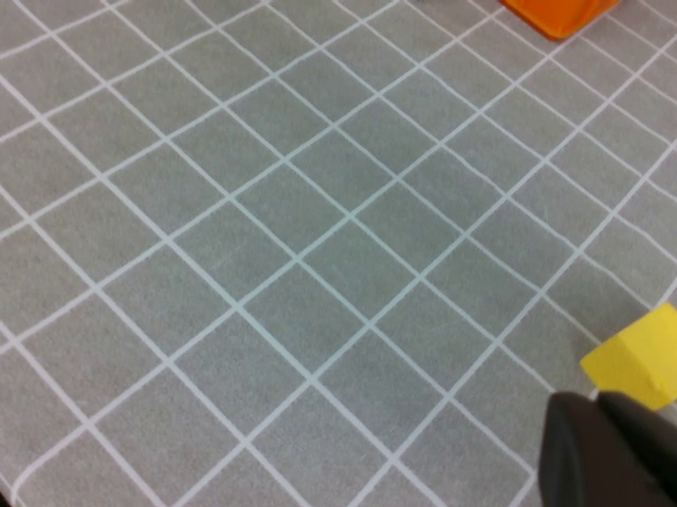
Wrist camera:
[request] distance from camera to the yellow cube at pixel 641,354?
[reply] I'd estimate 275 mm.
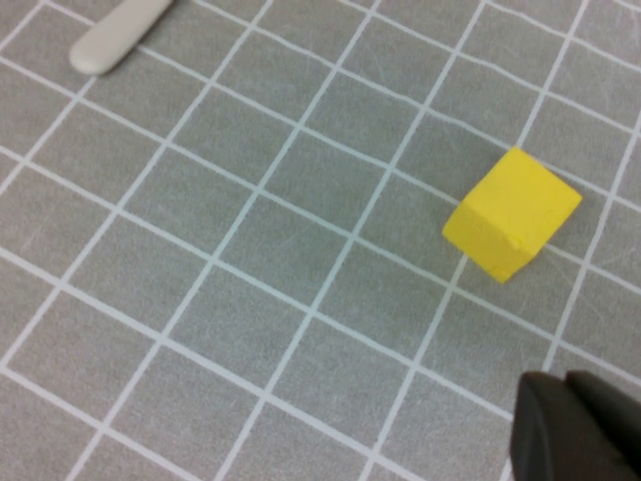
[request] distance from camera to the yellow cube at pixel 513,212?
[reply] I'd estimate 239 mm.
